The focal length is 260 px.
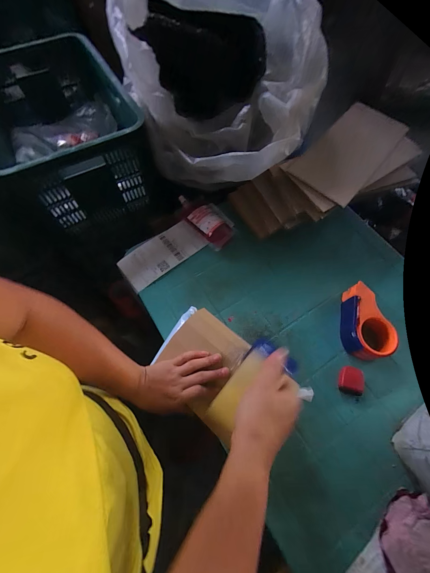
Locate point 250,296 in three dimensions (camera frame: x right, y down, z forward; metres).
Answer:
(0.084, 0.024, 0.603)

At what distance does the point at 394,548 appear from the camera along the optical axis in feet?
1.332

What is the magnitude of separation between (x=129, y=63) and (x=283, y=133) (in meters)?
0.362

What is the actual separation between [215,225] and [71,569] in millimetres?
587

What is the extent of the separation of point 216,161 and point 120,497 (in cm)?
58.2

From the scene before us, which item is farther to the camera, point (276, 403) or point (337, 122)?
point (337, 122)

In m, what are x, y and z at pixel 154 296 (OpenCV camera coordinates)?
(-0.142, 0.023, 0.606)

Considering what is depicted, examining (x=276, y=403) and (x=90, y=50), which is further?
(x=90, y=50)

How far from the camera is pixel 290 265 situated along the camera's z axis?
636 mm

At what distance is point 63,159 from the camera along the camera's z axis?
0.547 meters

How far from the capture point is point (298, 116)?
52.5 cm

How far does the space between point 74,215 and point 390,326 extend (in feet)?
2.620

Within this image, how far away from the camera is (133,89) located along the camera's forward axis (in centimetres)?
63.1

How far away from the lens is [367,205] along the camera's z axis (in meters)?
0.895

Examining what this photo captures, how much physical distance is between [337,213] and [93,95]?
0.884 meters

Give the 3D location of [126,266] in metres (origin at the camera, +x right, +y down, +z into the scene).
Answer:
(-0.216, -0.049, 0.626)

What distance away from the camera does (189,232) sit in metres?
0.655

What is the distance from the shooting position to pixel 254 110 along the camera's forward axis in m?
0.576

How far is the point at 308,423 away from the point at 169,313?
0.361m

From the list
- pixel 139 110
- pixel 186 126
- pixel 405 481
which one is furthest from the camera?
pixel 139 110

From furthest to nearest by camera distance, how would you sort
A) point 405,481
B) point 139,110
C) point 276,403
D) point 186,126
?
point 139,110
point 186,126
point 405,481
point 276,403

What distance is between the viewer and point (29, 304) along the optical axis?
1.081 ft

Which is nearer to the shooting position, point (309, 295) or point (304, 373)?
point (304, 373)
